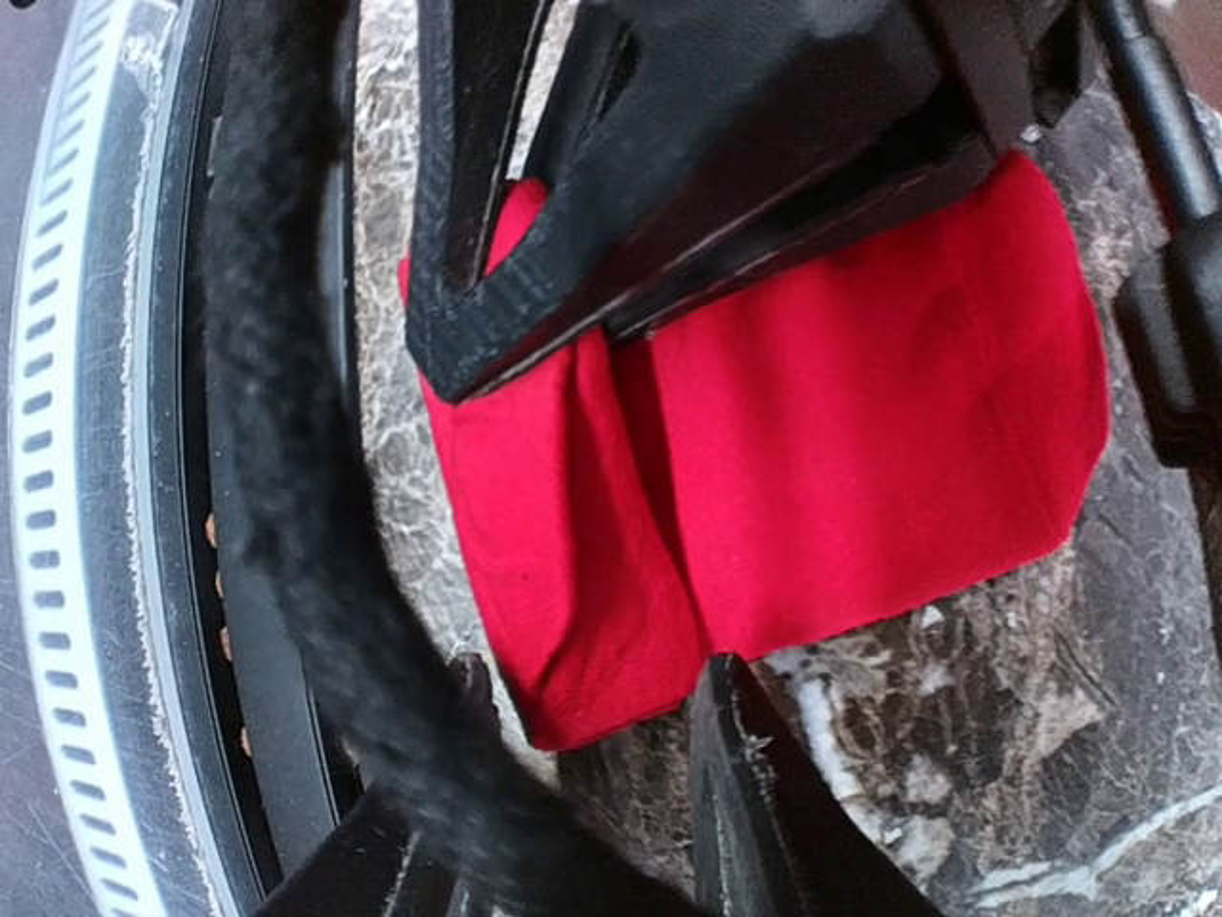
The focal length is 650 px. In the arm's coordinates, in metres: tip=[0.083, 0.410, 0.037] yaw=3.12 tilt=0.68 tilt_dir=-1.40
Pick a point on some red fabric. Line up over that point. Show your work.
Red fabric: at (867, 434)
Where the gripper would land: (608, 678)
Error right in the image ≈ 0.039 m
Error up in the image ≈ 0.035 m
Image right, in the arm's axes = (cos(yaw), sin(yaw)) = (cos(3.12), sin(3.12)) = (-1.000, 0.022)
Image up, in the arm's axes = (-sin(yaw), cos(yaw)) = (-0.022, -1.000)
Move = error right × image right + error up × image up = 0.039 × (-1.000, 0.022) + 0.035 × (-0.022, -1.000) = (-0.040, -0.034) m
New position = tip + move = (0.083, 0.410) + (-0.040, -0.034) = (0.043, 0.376) m
Length of the move = √((-0.040)² + (-0.034)²) = 0.052 m
Already lined up (within 0.02 m)? 0.052 ≥ 0.02, so no
